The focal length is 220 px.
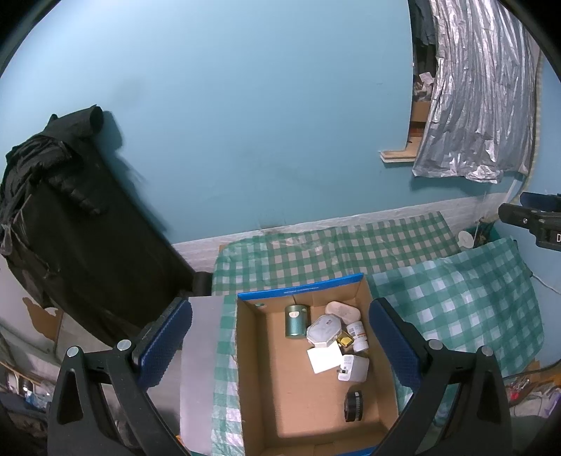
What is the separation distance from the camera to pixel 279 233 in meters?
0.973

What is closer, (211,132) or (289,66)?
(289,66)

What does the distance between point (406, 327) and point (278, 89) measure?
619 mm

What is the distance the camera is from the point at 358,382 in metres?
0.309

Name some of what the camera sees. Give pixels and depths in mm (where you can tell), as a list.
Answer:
- black garment (81, 225)
- small gold box (344, 341): 339 mm
- green checked cloth (316, 253): 900 mm
- metal can (296, 320): 377 mm
- open cardboard box (259, 368): 360 mm
- black ring (353, 405)

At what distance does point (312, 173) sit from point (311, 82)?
12.97 inches

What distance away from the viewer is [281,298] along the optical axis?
373mm

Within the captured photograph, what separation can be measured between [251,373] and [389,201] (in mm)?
850

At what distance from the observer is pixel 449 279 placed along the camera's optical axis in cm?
38.7

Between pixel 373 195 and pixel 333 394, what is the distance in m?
0.755

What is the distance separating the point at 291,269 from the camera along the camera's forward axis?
2.906 ft

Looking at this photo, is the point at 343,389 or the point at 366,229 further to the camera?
the point at 366,229

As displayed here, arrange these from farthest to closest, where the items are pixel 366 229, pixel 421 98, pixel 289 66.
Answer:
pixel 366 229 → pixel 421 98 → pixel 289 66

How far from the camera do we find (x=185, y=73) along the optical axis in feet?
1.408

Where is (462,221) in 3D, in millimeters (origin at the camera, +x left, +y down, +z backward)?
(-1125, -89, -963)

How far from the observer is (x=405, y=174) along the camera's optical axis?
0.737 m

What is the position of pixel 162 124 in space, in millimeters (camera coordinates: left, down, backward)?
(369, -352, -542)

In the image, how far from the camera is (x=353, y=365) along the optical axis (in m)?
0.294
